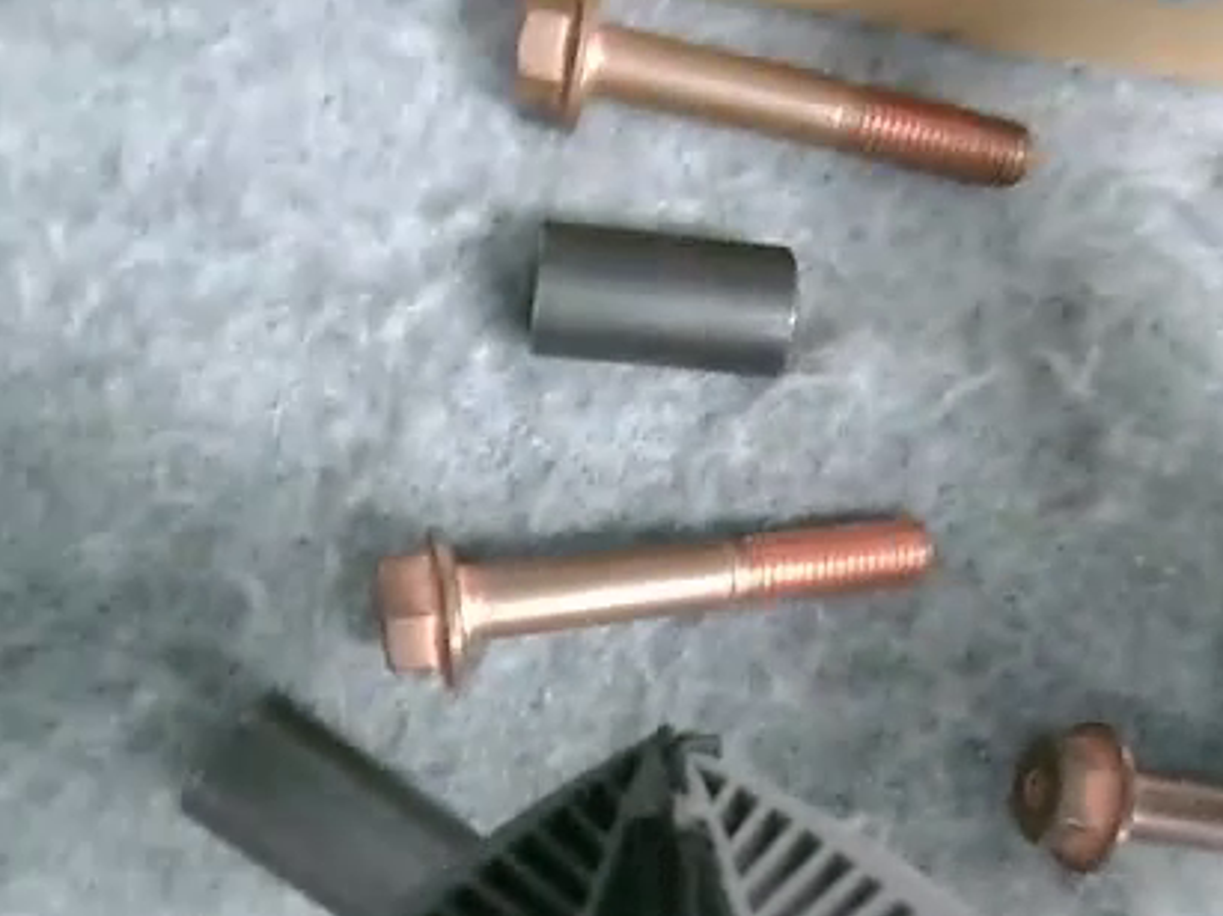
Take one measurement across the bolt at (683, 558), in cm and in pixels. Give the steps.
Real span ≈ 6.8 cm
Opposite edges: (381, 626), (881, 514)
Span in the image = √((881 - 381)² + (626 - 514)²) = 512 px
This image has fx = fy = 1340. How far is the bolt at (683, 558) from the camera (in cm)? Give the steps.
Depth = focal length · real span / span in the image = 1340 · 6.8 / 512 = 17.8 cm
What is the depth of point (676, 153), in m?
0.18
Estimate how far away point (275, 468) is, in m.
0.17
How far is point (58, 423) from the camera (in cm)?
16.7
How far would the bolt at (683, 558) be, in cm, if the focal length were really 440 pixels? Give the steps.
Depth = focal length · real span / span in the image = 440 · 6.8 / 512 = 5.8 cm
